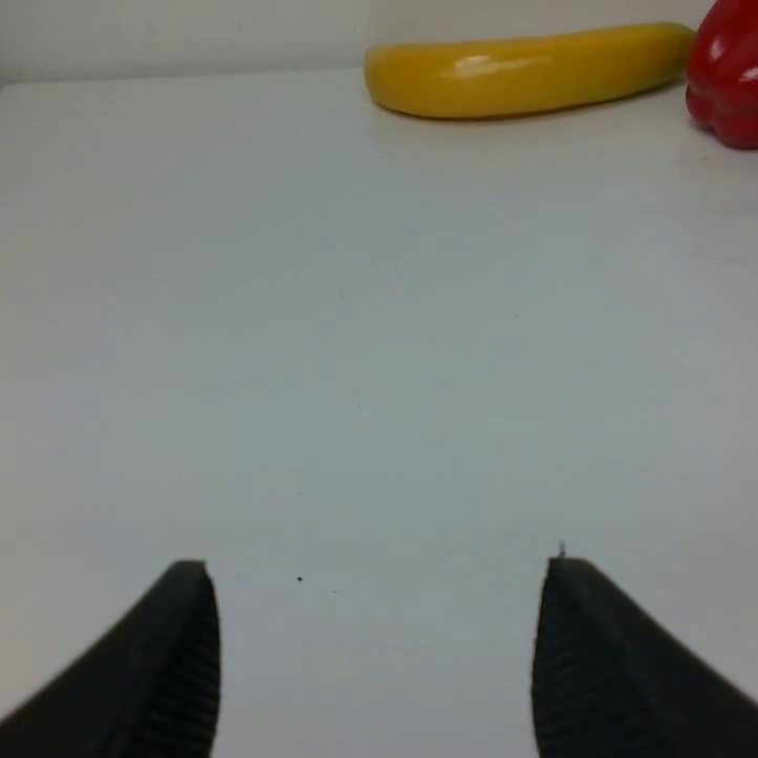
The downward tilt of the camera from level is 41 deg.
